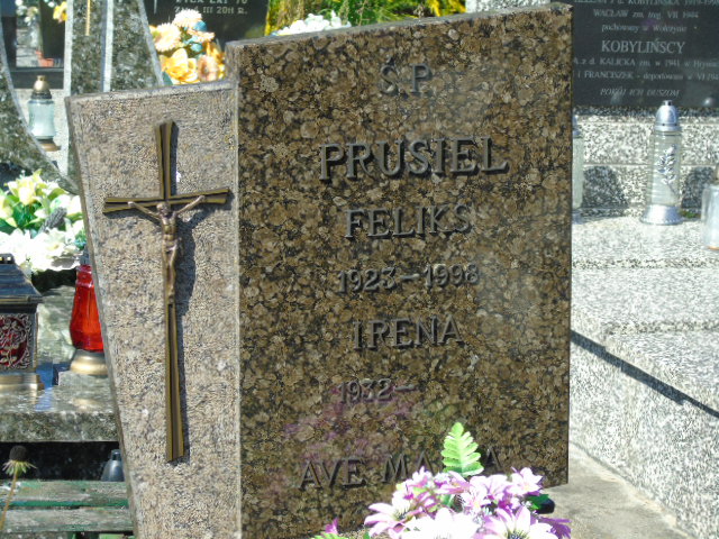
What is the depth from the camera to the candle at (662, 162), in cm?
485.0
